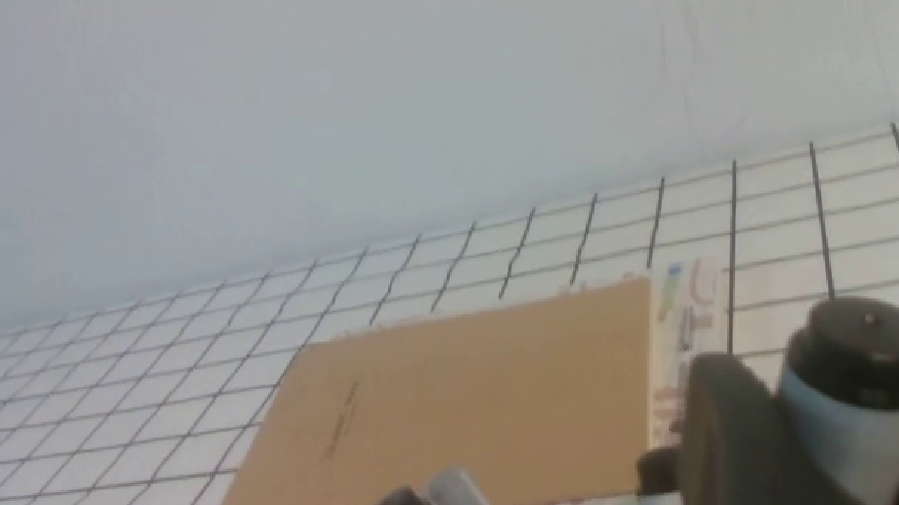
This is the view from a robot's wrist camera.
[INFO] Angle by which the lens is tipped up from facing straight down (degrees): 67
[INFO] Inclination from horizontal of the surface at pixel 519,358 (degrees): 1
